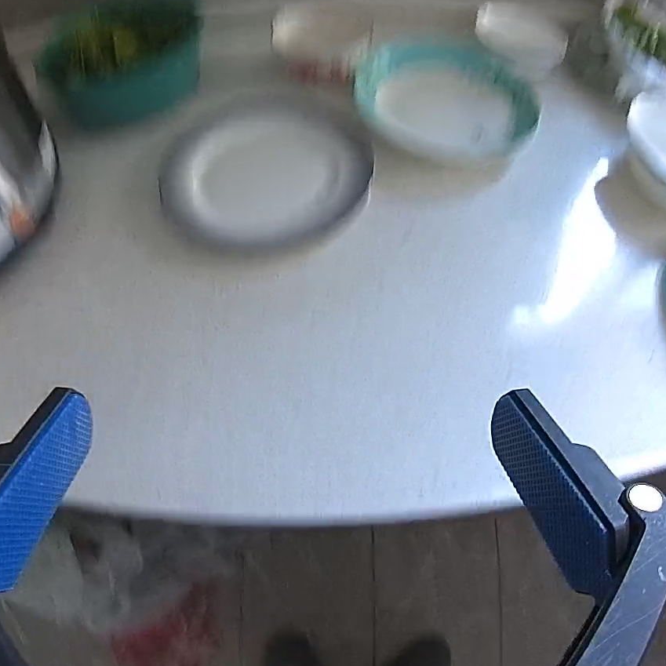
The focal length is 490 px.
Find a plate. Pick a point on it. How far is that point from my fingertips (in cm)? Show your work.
Where the fingertips would meet: at (295, 390), depth ≈ 13.1 cm
Plate: at (265, 176), depth ≈ 55.0 cm
Ahead = object depth - fingertip depth = 55.0 - 13.1 = 41.9 cm
Right of the fingertips ≈ -3.5 cm
Down from the fingertips ≈ -13.5 cm
Straight-line distance = √(ahead² + right² + down²) = √(41.9² + (-3.5)² + (-13.5)²) = 44.2 cm
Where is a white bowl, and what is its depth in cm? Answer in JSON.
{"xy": [518, 34], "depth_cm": 56.7}
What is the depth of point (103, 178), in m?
0.571
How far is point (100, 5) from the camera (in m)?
0.571
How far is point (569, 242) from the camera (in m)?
0.464
